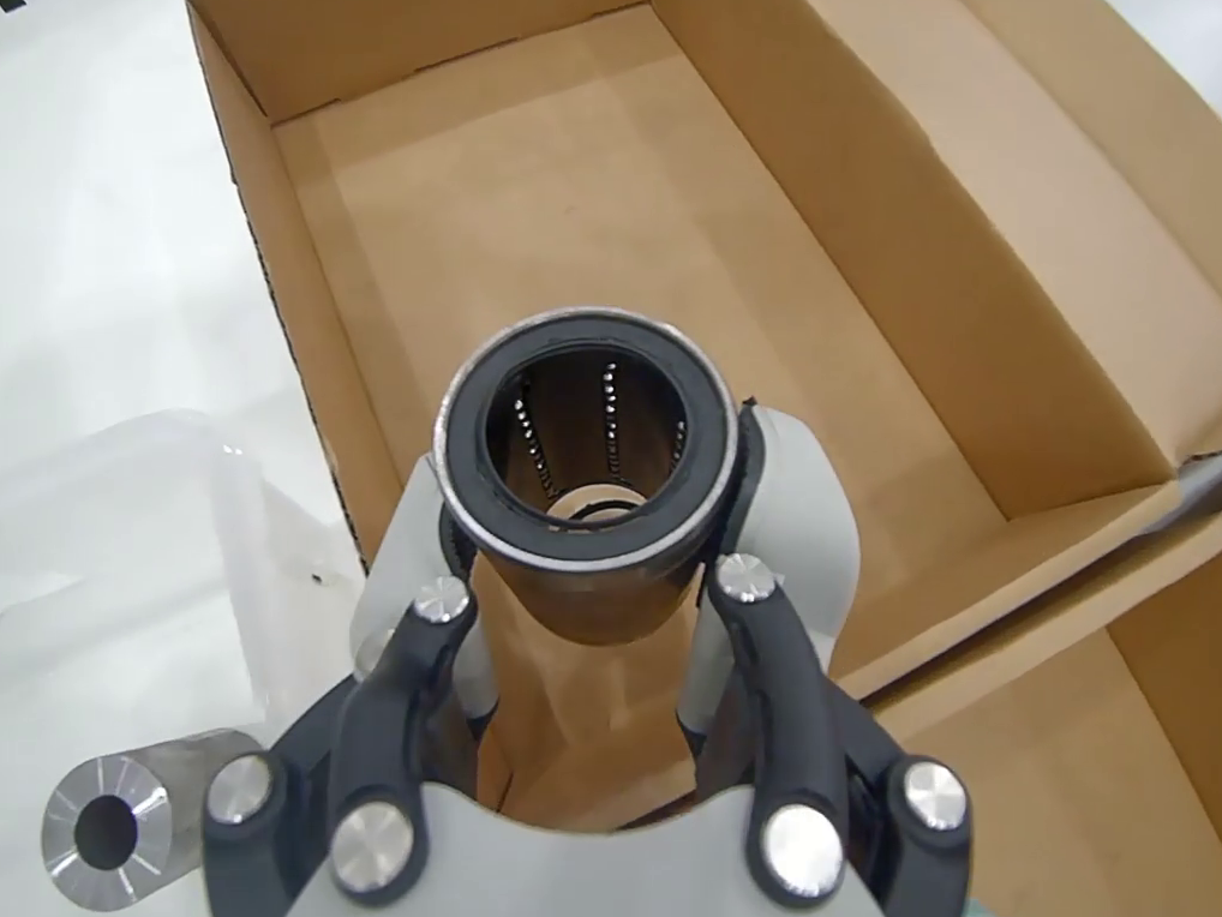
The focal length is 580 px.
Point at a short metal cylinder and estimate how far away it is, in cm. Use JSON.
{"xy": [102, 834], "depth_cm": 13.5}
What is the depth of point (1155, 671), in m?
0.18
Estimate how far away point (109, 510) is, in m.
0.21
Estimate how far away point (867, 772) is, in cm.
7.2
